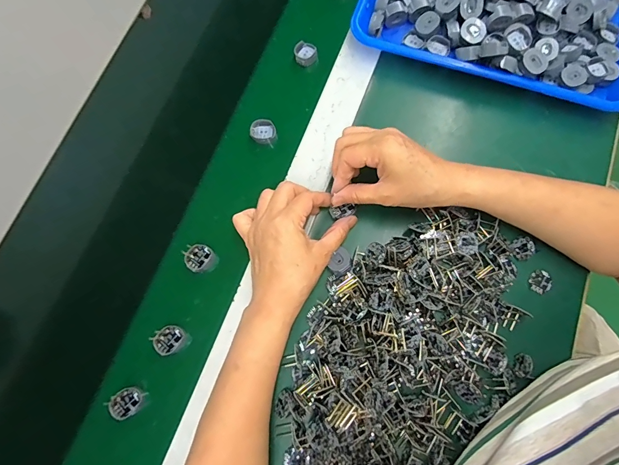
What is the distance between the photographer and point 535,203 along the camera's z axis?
0.31 metres

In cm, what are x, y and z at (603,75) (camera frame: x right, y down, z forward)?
(33.0, -17.7, 36.5)

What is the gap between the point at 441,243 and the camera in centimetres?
34.8

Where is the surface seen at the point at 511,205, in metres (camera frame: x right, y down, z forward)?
(0.190, -0.025, 0.316)

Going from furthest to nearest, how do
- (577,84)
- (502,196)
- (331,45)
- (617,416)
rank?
1. (331,45)
2. (577,84)
3. (502,196)
4. (617,416)

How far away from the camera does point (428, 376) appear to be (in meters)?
0.33

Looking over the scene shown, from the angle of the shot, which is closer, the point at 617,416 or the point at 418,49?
the point at 617,416

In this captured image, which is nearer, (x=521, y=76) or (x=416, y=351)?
(x=416, y=351)

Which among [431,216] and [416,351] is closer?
[416,351]

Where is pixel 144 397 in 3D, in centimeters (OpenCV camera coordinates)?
(-16.7, 16.9, 38.9)

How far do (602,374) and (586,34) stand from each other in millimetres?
386

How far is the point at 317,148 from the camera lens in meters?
0.42

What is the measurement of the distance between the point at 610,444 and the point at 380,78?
0.42 m

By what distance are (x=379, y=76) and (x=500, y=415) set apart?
15.21 inches

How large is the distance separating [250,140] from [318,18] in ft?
0.63

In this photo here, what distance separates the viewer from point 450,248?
344 mm

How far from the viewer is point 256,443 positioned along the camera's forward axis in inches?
12.19

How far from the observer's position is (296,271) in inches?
12.94

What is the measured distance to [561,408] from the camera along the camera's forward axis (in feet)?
0.88

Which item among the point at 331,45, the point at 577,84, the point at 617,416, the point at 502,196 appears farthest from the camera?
the point at 331,45

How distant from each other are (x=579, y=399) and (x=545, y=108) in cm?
31.3

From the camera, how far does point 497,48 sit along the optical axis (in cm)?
36.0

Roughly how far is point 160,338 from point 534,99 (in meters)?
0.49
